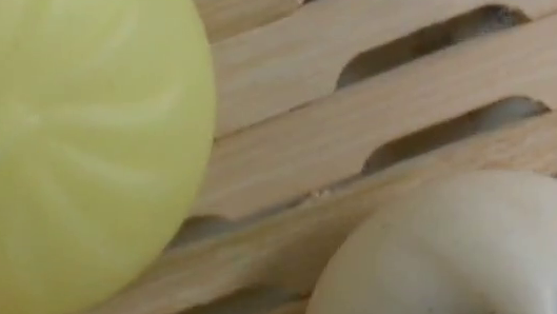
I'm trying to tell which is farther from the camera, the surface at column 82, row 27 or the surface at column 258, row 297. surface at column 258, row 297
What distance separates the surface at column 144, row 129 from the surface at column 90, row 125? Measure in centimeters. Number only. 0.7
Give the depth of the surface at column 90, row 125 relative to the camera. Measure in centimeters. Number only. 10.2
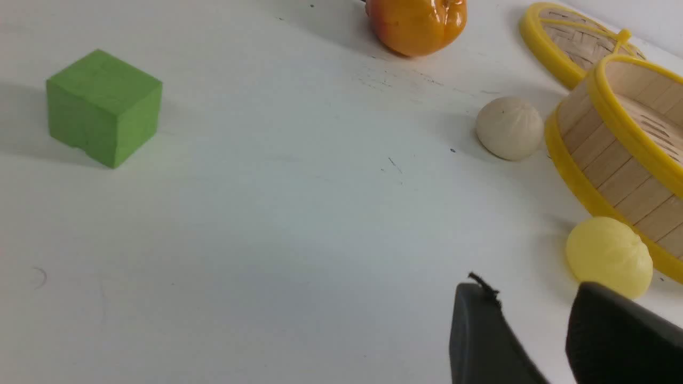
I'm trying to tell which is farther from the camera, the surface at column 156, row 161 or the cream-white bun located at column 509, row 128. cream-white bun located at column 509, row 128
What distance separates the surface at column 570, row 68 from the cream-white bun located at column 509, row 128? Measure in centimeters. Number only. 21.2
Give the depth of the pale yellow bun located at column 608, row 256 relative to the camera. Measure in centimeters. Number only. 29.1
